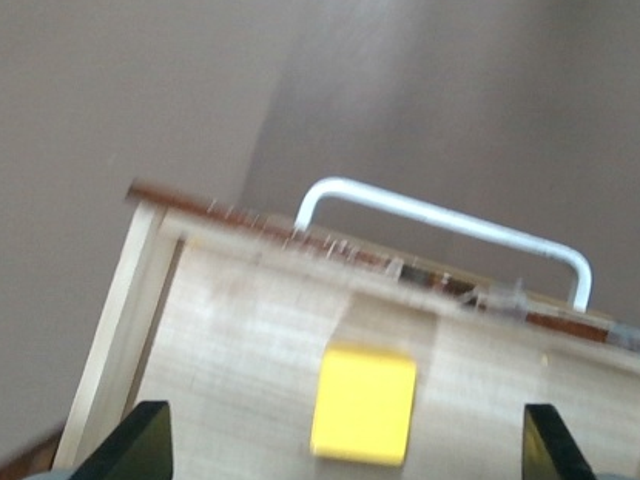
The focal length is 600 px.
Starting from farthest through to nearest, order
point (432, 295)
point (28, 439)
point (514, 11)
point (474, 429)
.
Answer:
point (28, 439), point (514, 11), point (474, 429), point (432, 295)

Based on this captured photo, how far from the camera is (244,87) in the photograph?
0.484 metres

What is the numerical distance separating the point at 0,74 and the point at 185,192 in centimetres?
17.9

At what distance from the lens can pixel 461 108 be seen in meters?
0.466

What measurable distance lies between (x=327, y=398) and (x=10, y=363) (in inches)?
12.22

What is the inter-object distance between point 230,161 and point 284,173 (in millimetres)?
44

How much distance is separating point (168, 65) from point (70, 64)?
0.080 metres

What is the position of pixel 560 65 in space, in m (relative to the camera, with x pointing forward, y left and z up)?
(0.456, -0.193, 0.140)

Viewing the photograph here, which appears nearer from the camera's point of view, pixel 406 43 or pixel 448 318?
pixel 448 318

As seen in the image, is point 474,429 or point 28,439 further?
point 28,439

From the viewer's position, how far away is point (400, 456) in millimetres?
322

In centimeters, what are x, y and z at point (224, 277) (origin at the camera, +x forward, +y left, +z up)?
(37.3, 5.7, -2.2)

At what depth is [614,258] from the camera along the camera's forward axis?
45.5 cm

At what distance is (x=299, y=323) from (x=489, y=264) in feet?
0.589

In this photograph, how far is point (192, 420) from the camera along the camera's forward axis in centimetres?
37.2

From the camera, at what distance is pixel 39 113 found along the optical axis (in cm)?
50.2

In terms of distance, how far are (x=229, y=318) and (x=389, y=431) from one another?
118mm

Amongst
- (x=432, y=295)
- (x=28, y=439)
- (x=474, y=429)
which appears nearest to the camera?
(x=432, y=295)

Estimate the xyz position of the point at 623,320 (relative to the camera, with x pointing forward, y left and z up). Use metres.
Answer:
(0.456, -0.242, -0.064)

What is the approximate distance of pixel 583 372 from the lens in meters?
0.345

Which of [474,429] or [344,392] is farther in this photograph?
[474,429]

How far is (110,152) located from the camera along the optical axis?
49.7 centimetres

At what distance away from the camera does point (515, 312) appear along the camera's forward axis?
29.5cm
